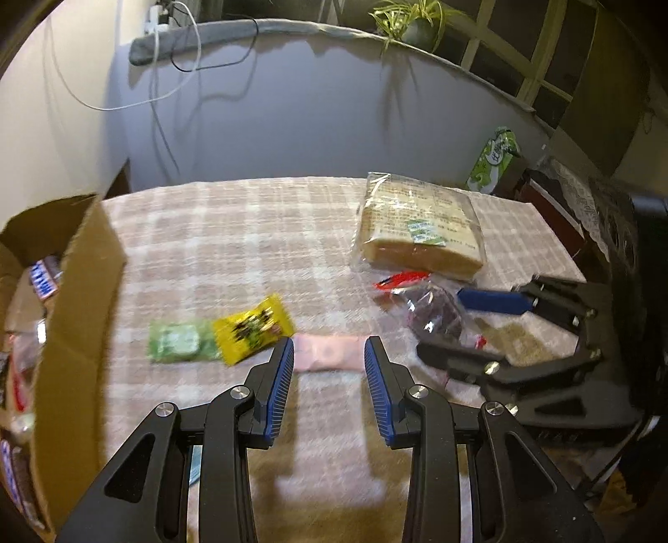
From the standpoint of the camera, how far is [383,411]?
0.251ft

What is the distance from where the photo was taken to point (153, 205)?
19.8cm

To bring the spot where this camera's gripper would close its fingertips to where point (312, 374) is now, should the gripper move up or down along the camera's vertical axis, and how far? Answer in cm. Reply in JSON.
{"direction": "down", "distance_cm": 2.1}

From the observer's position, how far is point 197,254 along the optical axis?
176 mm

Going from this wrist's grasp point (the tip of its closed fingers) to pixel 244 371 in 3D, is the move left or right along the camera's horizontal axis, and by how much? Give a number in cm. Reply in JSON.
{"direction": "left", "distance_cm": 4.8}

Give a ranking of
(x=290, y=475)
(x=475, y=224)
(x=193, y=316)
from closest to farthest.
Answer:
(x=290, y=475)
(x=193, y=316)
(x=475, y=224)

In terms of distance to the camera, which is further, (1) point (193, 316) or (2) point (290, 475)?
(1) point (193, 316)

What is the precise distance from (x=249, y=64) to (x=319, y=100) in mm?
199

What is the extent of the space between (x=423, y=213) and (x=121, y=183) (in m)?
0.728

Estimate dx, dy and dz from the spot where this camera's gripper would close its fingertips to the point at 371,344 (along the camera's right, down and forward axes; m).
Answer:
(0.019, -0.005, -0.019)

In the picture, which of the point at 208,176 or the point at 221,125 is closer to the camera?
the point at 221,125

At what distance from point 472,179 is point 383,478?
3.257 feet

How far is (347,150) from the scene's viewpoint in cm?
67.0

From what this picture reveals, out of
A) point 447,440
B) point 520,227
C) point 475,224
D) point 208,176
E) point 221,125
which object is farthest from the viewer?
point 208,176

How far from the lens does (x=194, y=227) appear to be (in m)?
0.191

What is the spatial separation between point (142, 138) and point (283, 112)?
1.225 ft

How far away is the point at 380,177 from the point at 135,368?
0.789 ft

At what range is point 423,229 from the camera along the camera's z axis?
19.1cm

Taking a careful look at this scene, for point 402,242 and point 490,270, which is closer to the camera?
point 402,242

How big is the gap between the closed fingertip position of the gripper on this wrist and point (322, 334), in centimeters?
2.9

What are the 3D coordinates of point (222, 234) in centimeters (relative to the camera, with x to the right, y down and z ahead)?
(-8.6, -3.5, 19.3)

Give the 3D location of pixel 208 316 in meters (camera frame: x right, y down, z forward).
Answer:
(-0.077, 0.025, 0.150)

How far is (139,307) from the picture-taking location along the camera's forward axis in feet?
0.466

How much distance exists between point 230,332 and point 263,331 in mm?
20

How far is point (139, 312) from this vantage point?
14.0 cm

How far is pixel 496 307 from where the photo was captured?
6.15 inches

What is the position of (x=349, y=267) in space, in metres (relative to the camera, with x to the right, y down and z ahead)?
(0.015, -0.008, 0.197)
